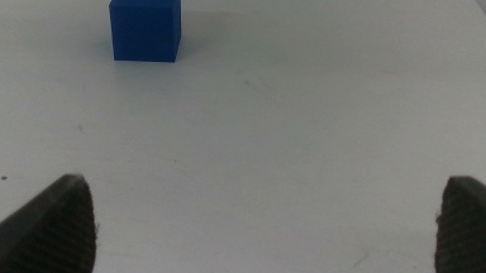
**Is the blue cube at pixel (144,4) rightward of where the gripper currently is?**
no

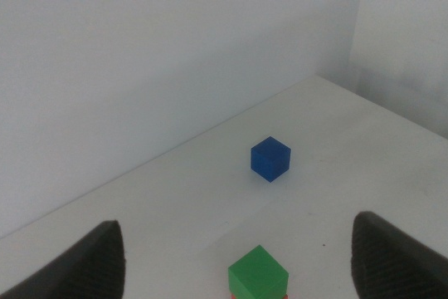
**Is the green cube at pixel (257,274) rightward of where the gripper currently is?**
yes

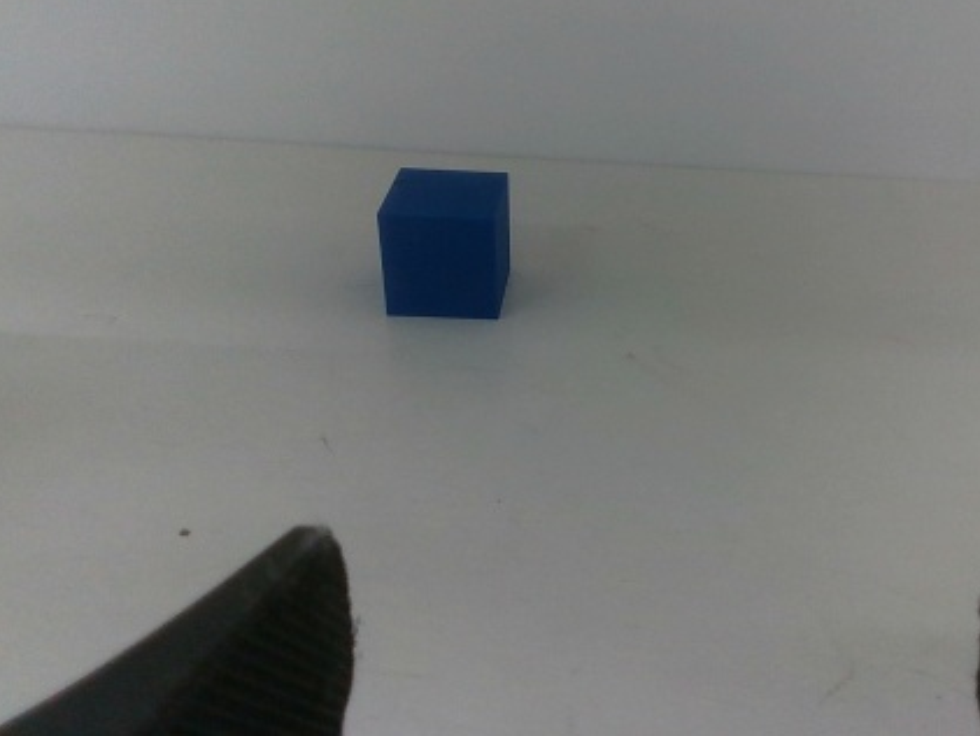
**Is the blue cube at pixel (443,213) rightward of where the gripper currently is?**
no

